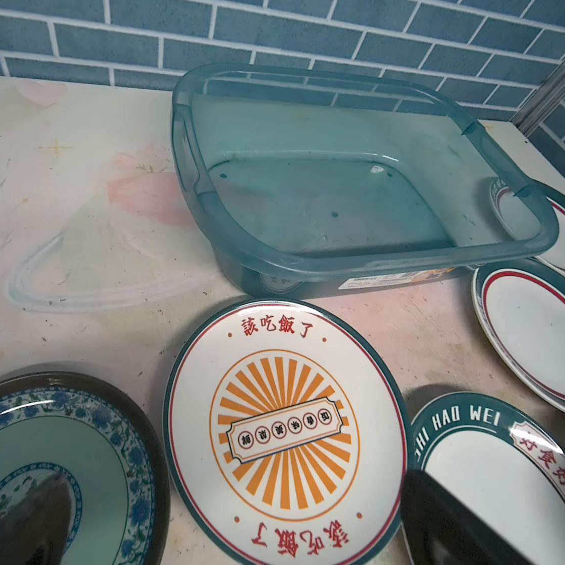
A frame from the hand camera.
Prompt: Give the horizontal offset in the image from the fingertips to the teal-rimmed plate @ (484, 448).
Response: right by 8.0 inches

Prompt: Measure the sideways offset of the white plate @ (285, 421) from the jaws.
Response: right by 1.5 inches

Prompt: From the jaws, how far left or right is the floral plate @ (50, 423)?
Response: left by 4.8 inches

Prompt: Would the hand remain short of the teal-rimmed plate @ (484, 448) following a 3 inches forward move along its axis?
Response: yes

Prompt: If the hand keeps moving straight where it points, how far until the fingertips are level with the white plate @ (285, 421)?
Response: 4.9 inches

